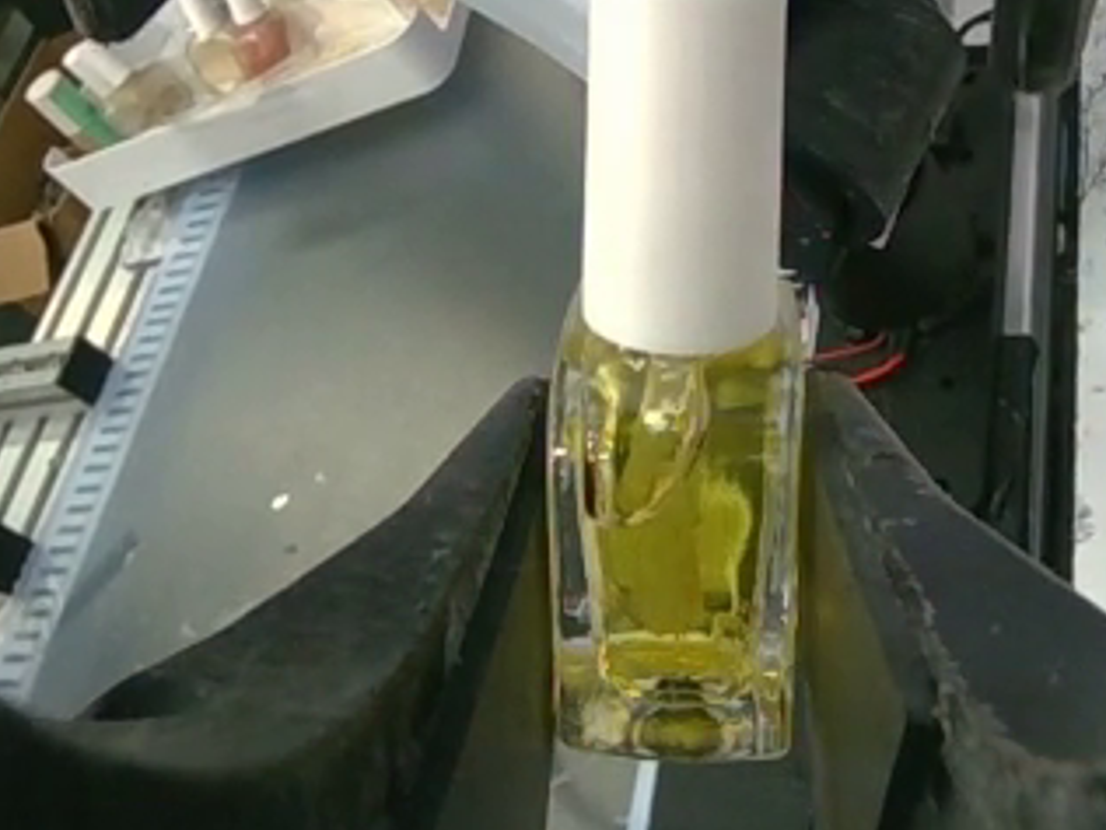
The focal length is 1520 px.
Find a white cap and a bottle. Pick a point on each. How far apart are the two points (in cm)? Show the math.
White cap: at (691, 1), depth ≈ 11.0 cm
Bottle: at (680, 365), depth ≈ 11.8 cm
Offset across the image ≈ 2.7 cm
Depth offset = 11.8 - 11.0 = 0.8 cm
Total distance = √(offset across the image² + depth offset²) = √(2.7² + 0.8²) = 2.8 cm
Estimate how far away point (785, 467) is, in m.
0.122
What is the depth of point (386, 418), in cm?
68.1
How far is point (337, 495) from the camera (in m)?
0.667
